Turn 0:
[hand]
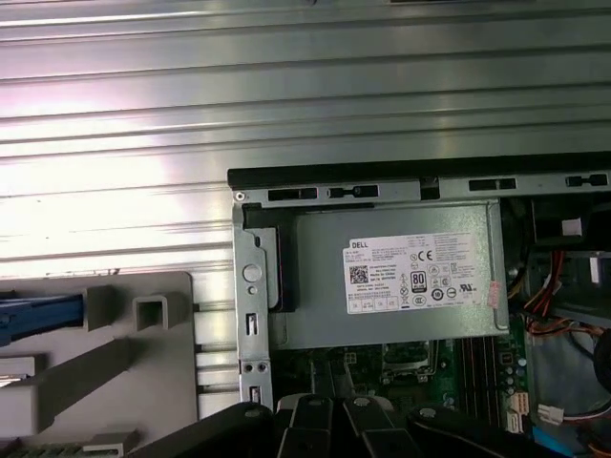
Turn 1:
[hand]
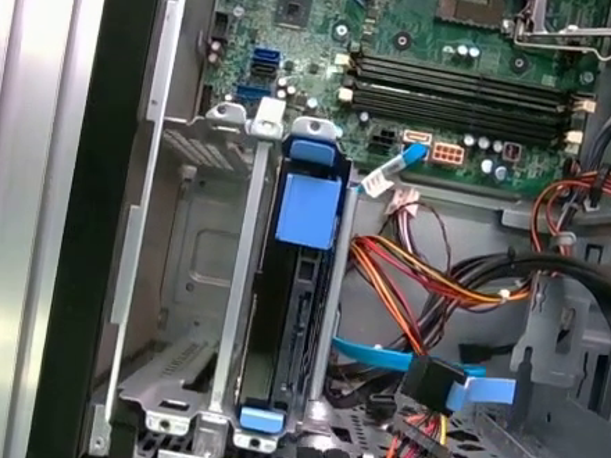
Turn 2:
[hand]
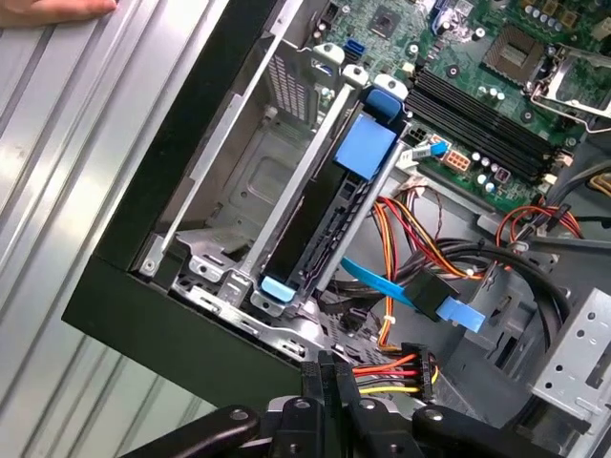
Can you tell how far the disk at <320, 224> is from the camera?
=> 0.191 metres
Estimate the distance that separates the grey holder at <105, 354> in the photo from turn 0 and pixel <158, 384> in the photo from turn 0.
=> 0.065 metres
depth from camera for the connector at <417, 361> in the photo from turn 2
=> 0.175 metres
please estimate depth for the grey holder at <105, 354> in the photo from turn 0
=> 0.317 metres
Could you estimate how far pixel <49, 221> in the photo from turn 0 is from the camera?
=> 0.372 metres
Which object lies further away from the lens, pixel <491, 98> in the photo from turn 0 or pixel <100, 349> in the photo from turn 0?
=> pixel <491, 98> in the photo from turn 0
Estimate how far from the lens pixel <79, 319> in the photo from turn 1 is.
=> 0.194 metres
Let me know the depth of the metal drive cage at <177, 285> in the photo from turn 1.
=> 0.363 metres
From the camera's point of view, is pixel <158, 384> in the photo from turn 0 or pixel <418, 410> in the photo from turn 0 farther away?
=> pixel <158, 384> in the photo from turn 0
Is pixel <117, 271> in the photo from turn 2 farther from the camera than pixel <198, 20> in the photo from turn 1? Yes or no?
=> no
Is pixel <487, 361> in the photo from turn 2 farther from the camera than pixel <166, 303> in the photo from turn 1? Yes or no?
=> no
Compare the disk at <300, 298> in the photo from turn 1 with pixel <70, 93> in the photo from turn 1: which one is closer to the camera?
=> the disk at <300, 298> in the photo from turn 1
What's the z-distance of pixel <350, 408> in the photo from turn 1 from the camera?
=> 0.302 metres
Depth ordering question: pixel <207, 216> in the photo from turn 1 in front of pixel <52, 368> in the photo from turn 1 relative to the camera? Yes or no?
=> no
